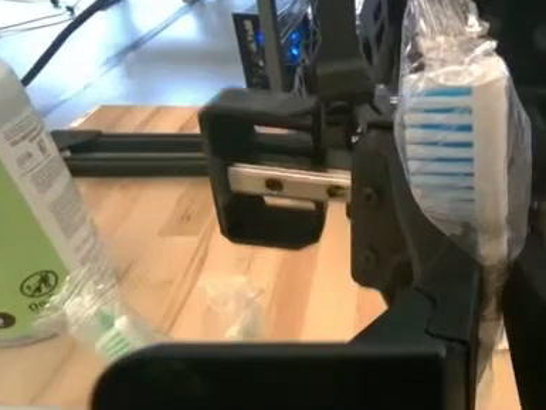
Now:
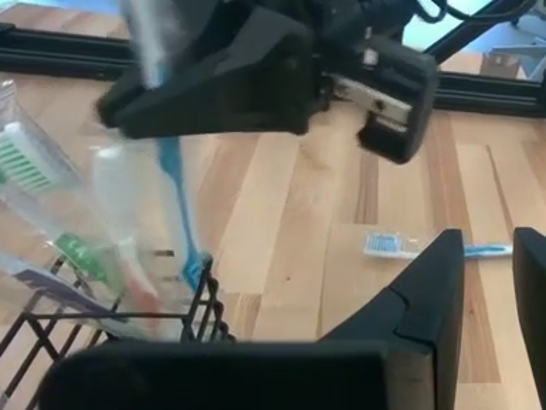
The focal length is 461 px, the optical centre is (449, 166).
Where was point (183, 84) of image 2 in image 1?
moved
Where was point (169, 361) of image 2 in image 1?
on the gripper
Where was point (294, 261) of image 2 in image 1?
hidden
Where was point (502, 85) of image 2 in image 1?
out of view
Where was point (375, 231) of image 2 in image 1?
hidden
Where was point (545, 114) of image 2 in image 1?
out of view
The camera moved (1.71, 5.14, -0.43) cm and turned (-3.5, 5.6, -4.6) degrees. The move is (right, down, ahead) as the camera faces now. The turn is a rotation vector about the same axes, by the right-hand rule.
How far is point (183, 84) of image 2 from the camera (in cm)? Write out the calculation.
In image 1: it moved, so can't triangulate
Depth by eye ≈ 18.1 cm
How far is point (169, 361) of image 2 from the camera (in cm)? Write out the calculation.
In image 1: it moves with the camera, so can't triangulate
Depth by eye ≈ 3.4 cm
